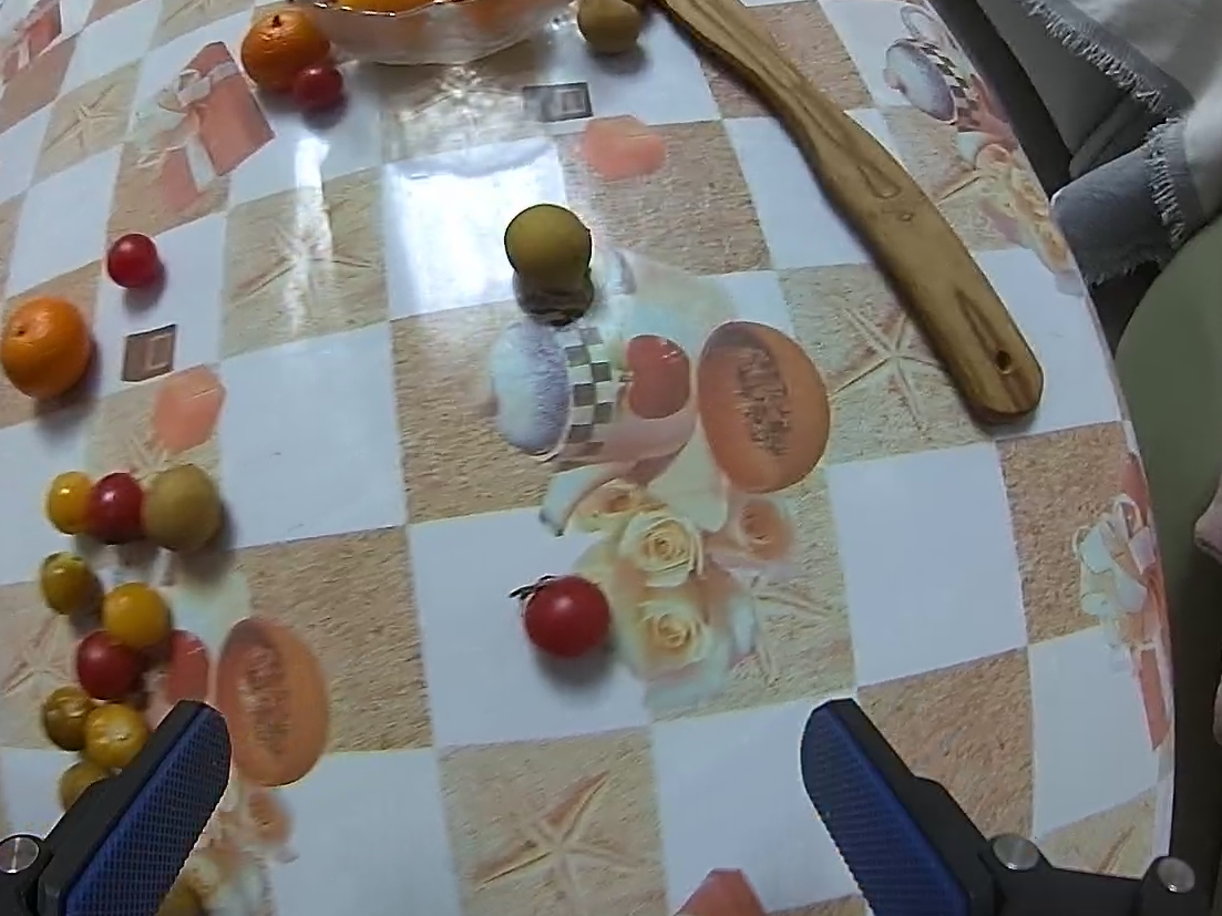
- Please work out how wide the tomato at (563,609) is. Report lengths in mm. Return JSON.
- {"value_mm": 22}
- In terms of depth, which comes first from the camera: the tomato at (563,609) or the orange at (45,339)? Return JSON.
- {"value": "tomato"}
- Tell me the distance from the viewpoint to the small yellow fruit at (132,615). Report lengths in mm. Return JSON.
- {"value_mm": 191}
